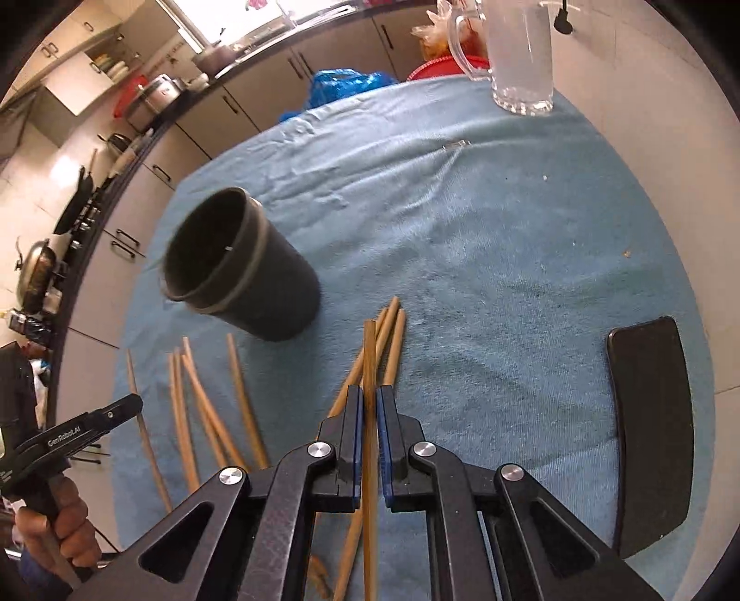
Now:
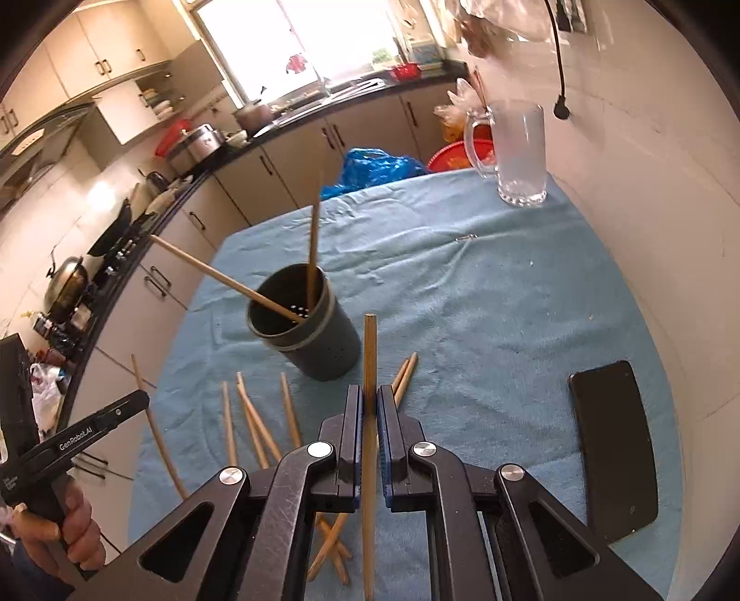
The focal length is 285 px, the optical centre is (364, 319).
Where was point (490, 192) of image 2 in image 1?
[482, 98]
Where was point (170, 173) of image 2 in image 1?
[131, 131]
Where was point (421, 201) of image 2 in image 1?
[396, 109]
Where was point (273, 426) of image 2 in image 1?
[223, 404]
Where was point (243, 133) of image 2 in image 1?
[204, 76]
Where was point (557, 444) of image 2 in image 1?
[589, 429]
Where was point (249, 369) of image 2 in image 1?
[197, 331]
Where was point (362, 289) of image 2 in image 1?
[322, 216]
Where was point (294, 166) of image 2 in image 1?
[260, 101]
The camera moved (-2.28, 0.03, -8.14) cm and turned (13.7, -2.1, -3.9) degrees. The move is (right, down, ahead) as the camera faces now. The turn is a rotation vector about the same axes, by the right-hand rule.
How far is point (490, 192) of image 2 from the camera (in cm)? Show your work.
Match in image 1: (482, 98)
Lens distortion: too large to triangulate
Depth ~ 39.2 cm
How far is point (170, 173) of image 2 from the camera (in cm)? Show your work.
Match in image 1: (131, 131)
Lens distortion: too large to triangulate
Depth ~ 140.8 cm
